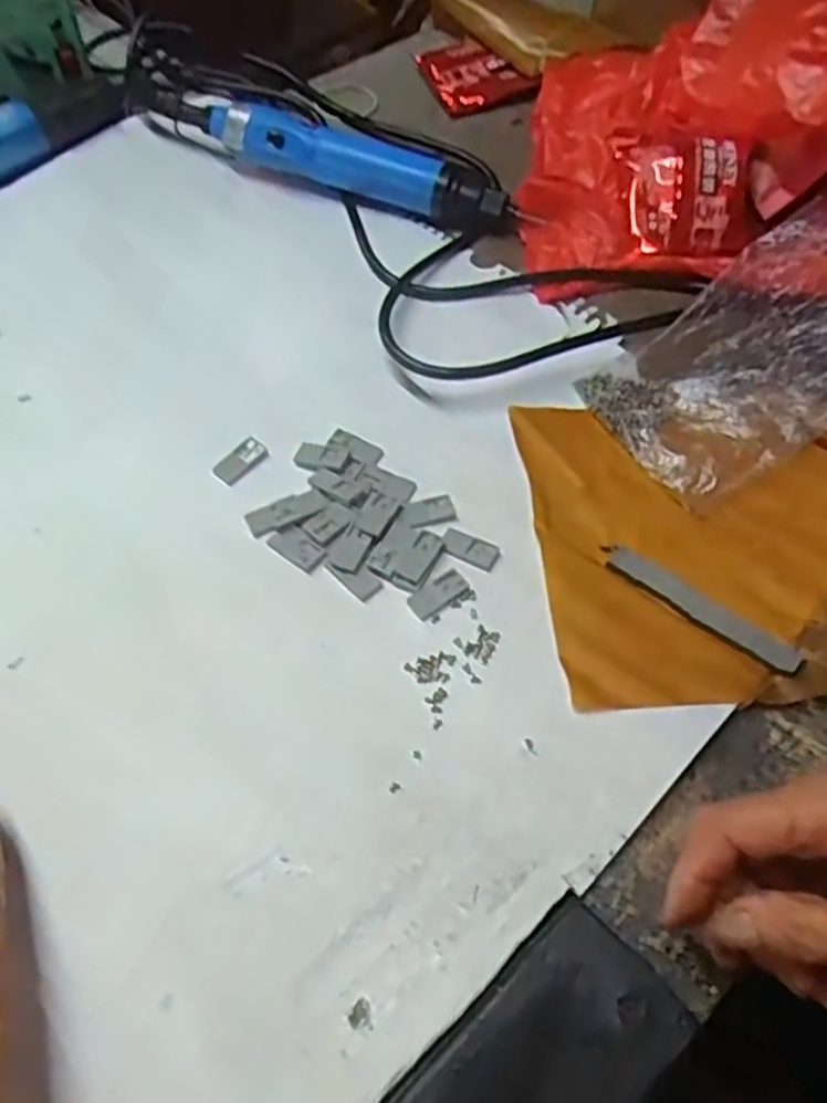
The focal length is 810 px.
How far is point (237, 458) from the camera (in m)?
0.42
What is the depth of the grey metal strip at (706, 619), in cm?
37.1
